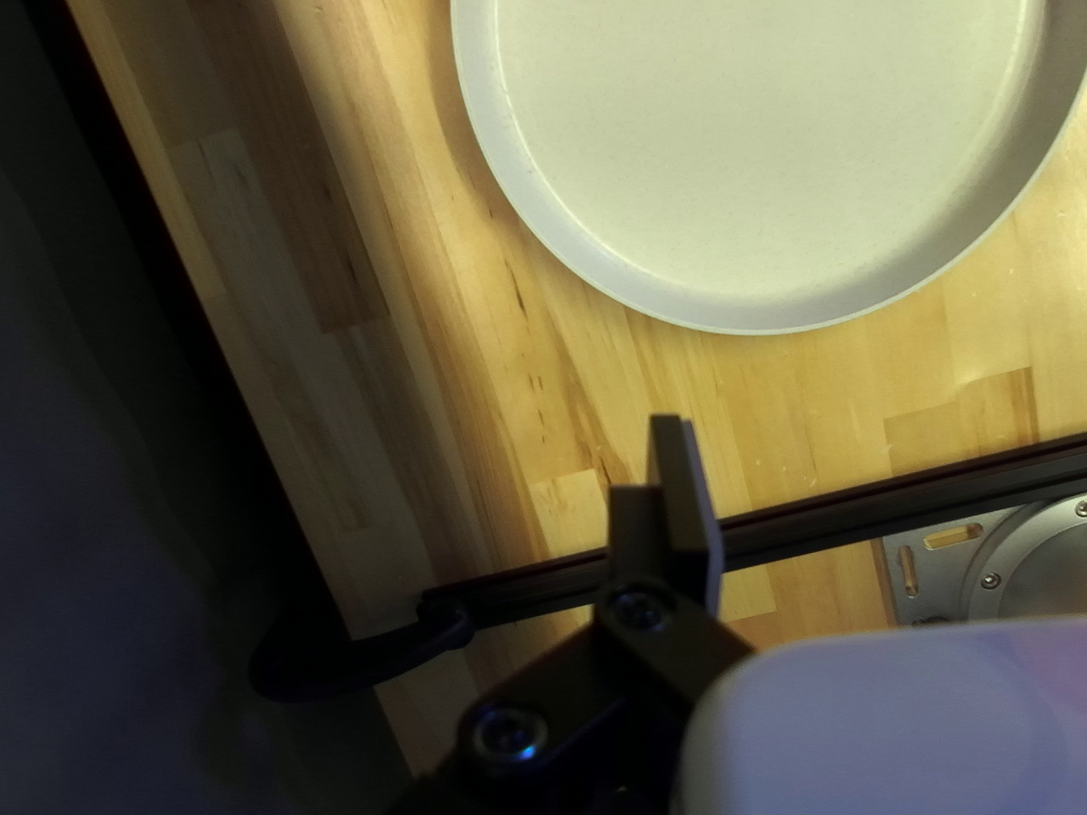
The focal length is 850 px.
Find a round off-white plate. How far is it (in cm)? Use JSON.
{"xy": [761, 155], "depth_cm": 36.1}
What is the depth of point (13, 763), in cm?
35.1
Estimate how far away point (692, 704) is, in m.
0.089
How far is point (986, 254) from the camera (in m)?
0.376
